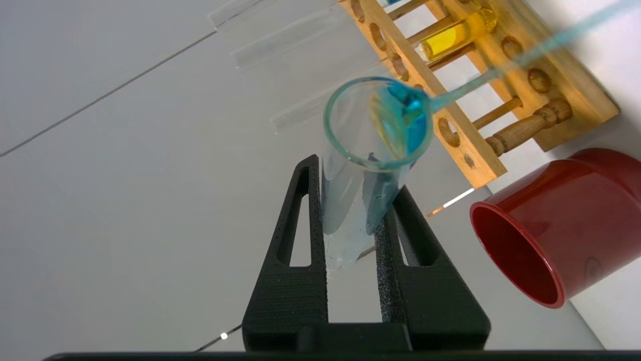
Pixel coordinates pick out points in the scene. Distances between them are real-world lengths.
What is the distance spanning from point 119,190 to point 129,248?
3.48 inches

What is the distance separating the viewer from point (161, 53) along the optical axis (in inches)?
20.04

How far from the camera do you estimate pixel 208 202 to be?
0.459 metres

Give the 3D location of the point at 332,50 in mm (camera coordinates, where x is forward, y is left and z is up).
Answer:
(472, -22, 186)

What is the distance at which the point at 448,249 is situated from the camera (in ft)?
1.312

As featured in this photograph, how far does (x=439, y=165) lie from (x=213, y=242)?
1.061 feet

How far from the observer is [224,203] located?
0.456m

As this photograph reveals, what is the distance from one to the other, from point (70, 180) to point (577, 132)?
2.010 ft

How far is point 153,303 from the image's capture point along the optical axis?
44.3 cm

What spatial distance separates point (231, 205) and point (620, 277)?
1.393ft

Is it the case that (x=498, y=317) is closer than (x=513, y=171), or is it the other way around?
(x=513, y=171)

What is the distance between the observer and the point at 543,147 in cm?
25.5

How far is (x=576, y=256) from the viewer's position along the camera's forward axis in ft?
0.623

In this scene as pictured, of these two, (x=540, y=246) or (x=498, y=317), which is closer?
(x=540, y=246)

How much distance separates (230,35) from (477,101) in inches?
14.81

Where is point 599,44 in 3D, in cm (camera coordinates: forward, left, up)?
(18.6, -16.4, 7.8)

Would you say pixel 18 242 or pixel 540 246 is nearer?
pixel 540 246

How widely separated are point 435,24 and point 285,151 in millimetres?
249

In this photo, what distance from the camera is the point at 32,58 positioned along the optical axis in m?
0.518

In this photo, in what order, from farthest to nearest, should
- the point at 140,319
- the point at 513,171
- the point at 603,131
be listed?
the point at 140,319, the point at 513,171, the point at 603,131

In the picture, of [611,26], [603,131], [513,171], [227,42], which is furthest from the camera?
[227,42]

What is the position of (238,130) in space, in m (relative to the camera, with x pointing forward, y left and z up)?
(0.472, 0.116, 0.070)

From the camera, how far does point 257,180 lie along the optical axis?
45.5 cm
